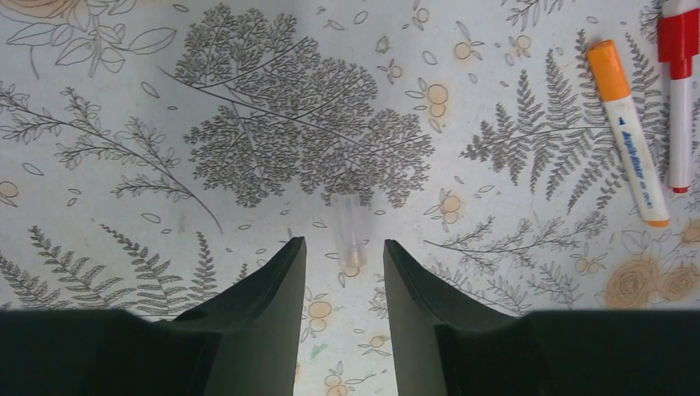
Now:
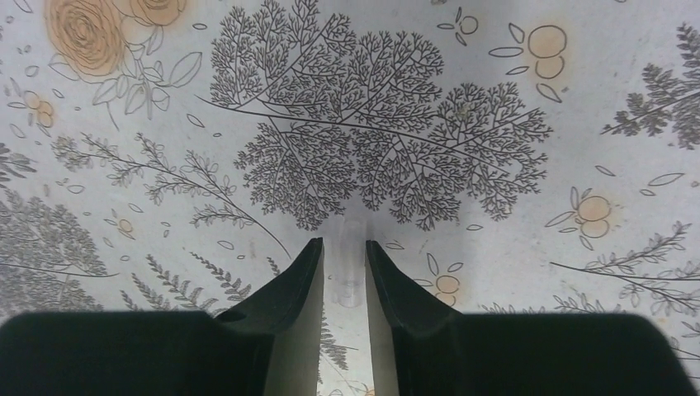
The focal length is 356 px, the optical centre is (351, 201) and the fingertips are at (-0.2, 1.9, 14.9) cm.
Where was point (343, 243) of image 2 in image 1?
[276, 220]
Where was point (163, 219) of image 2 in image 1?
[73, 186]
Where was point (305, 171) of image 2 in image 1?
[256, 154]
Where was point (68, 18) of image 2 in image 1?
out of view
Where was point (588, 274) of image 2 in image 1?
[444, 248]
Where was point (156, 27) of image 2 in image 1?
out of view
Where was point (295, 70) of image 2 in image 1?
[266, 69]
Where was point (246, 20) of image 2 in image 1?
[230, 17]
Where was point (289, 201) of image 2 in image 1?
[233, 179]
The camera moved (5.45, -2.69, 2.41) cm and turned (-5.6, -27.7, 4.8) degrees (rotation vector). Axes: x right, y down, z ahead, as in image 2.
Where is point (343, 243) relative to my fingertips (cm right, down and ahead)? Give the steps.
In image 1: (276, 220)
Lens distortion: small
Corrected for the turn = (276, 220) rotated by (5.6, 27.7, -4.8) degrees = (452, 183)
Disparity in x = 452 - 343 = 109 px
Pixels from centre = 452 - 351 = 101 px
Depth = (focal length · move right - pixels from centre · move ahead) / disparity = (356 · 5.45 - 101 · 2.41) / 109 = (1940.2 - 243.41) / 109 = 1696.79 / 109 = 15.6 cm
Right of the camera = (x - centre x) · depth / focal length = (343 - 351) · 15.6 / 356 = -0.4 cm
Down from the camera = (y - centre y) · depth / focal length = (243 - 201) · 15.6 / 356 = 1.8 cm
From the fingertips = (right, down, depth) - fingertips = (-0.4, 1.8, 15.6) - (-0.2, 1.9, 14.9) = (-0.2, -0.1, 0.7) cm
Is that point where the fingertips would close? yes
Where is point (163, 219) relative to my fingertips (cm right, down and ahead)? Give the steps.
In image 1: (73, 186)
Lens distortion: small
Corrected for the turn = (73, 186) rotated by (5.6, 27.7, -4.8) degrees = (284, 169)
Disparity in x = 284 - 163 = 121 px
Pixels from centre = 284 - 351 = -67 px
Depth = (focal length · move right - pixels from centre · move ahead) / disparity = (356 · 5.45 - (-67) · 2.41) / 121 = (1940.2 - (-161.47)) / 121 = 2101.67 / 121 = 17.4 cm
Right of the camera = (x - centre x) · depth / focal length = (163 - 351) · 17.4 / 356 = -9.2 cm
Down from the camera = (y - centre y) · depth / focal length = (219 - 201) · 17.4 / 356 = 0.9 cm
From the fingertips = (right, down, depth) - fingertips = (-9.2, 0.9, 17.4) - (-0.2, 1.9, 14.9) = (-9.0, -1.0, 2.5) cm
Is that point where the fingertips would close? no
